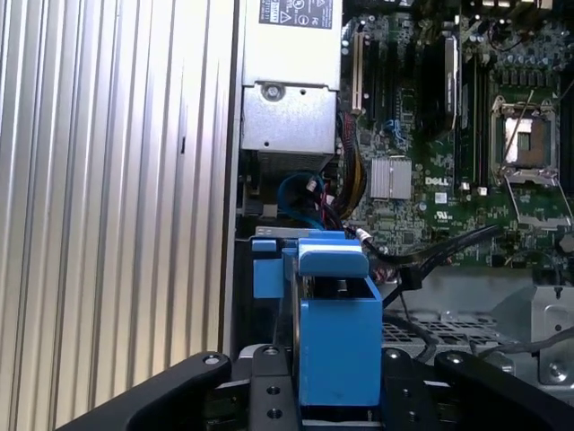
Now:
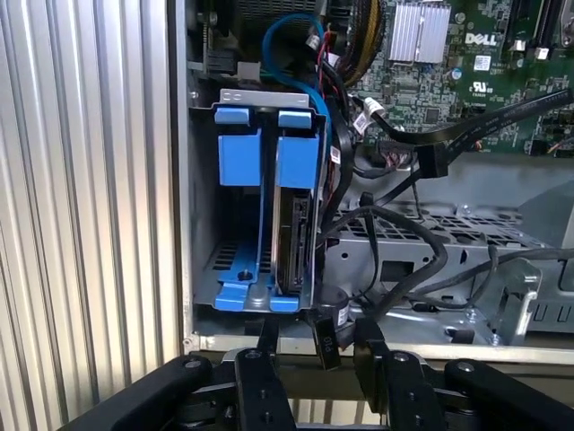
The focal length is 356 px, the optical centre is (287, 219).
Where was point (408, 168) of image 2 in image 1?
[395, 281]
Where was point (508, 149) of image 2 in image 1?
[473, 262]
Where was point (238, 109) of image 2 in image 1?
[268, 240]
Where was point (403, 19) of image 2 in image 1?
[377, 169]
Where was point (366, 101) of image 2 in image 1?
[357, 230]
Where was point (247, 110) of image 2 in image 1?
[274, 241]
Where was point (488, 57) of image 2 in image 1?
[444, 194]
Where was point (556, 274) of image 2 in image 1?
[534, 369]
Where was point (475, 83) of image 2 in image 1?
[438, 213]
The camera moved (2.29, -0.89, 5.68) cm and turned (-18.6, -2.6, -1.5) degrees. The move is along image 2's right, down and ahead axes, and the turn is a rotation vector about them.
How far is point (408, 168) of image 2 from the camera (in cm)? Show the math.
In image 1: (395, 281)
Lens distortion: small
With the camera's turn undone = (395, 281) rotated by (18.6, 2.6, 1.5) degrees = (412, 168)
Parallax in x = 412 - 408 = 4 px, too small to triangulate
Estimated depth ~ 32.0 cm
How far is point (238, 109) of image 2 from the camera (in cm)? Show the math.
In image 1: (268, 240)
Lens distortion: small
With the camera's turn undone = (268, 240) rotated by (18.6, 2.6, 1.5) degrees = (285, 122)
Parallax in x = 285 - 238 = 47 px
Pixels from centre = 285 - 287 = -2 px
Depth = (focal length * move right - pixels from centre * move ahead) / parallax = (356 * 2.29 - (-2) * 5.68) / 47 = (815.24 - (-11.36)) / 47 = 826.6 / 47 = 17.6 cm
